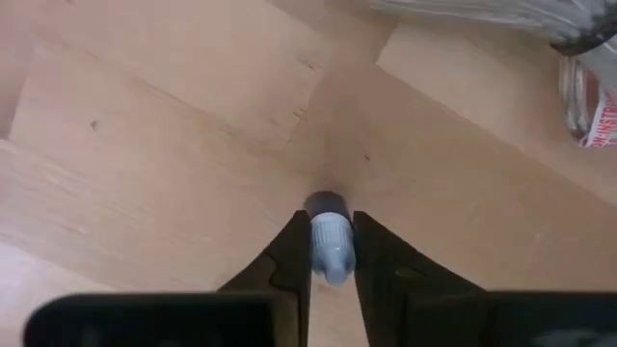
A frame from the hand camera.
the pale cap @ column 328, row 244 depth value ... 0.09 metres
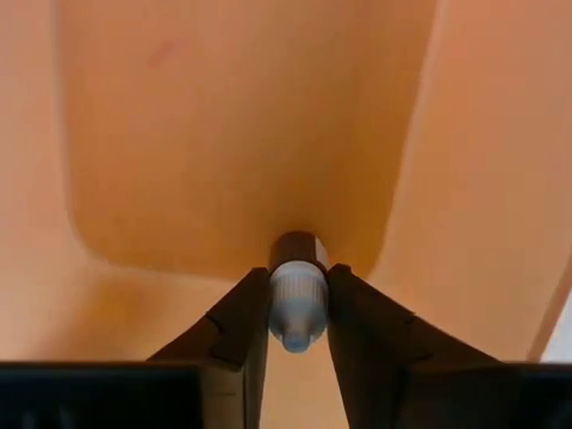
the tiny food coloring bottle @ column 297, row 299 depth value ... 0.09 metres
